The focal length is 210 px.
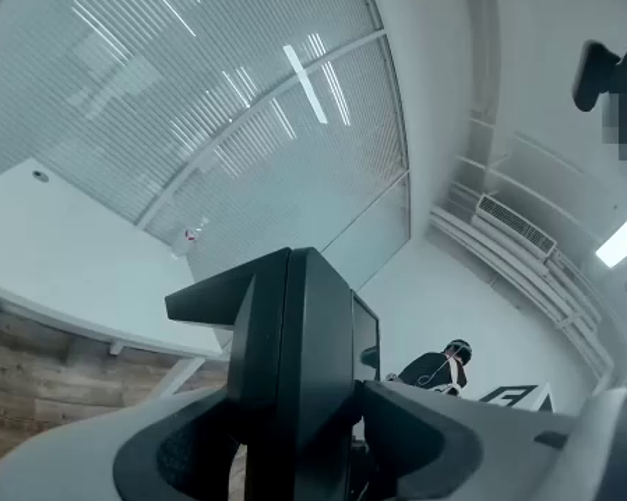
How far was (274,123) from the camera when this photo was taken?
0.965 meters

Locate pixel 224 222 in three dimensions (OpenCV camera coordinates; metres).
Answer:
(-0.476, -0.159, 1.080)

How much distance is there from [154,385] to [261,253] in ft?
3.519

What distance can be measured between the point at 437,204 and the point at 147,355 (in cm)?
343.9

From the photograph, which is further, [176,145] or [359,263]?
[359,263]

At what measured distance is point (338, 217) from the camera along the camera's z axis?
5.325 feet

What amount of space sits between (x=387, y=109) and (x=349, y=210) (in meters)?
0.776

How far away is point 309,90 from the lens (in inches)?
37.92

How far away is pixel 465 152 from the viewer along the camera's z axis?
237.4 cm

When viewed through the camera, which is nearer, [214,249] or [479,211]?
[214,249]

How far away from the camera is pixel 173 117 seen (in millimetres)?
685

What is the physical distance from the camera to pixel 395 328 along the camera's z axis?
2329mm

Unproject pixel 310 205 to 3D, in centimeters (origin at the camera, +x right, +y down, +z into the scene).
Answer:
(-1.7, -29.5, 139.2)

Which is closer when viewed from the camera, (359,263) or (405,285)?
(359,263)

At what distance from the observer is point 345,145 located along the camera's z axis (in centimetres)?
130.1

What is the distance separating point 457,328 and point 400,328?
735mm

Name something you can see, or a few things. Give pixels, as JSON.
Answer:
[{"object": "telephone", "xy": [299, 402]}]

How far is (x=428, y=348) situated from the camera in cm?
217.2
